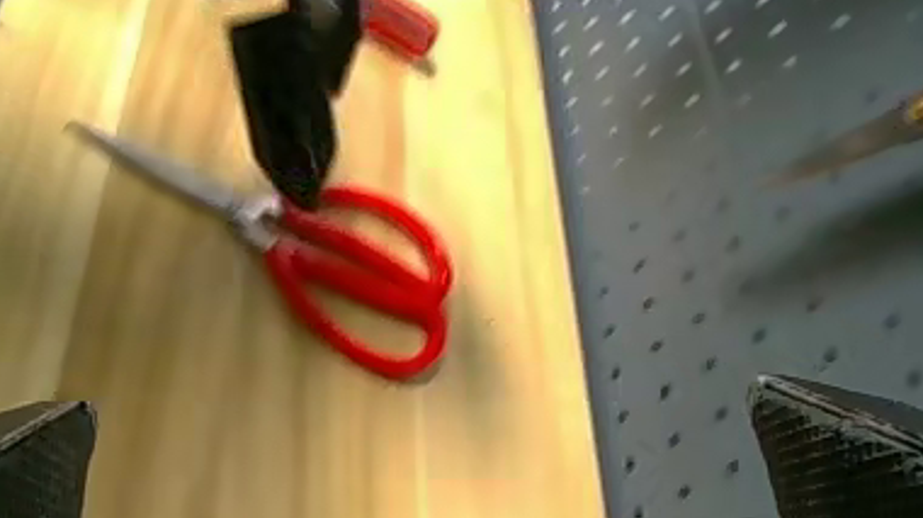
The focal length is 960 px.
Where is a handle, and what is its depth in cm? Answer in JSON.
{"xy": [319, 254], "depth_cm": 39.3}
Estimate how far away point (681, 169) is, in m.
0.446
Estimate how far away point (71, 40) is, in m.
0.380
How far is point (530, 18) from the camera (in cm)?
60.5
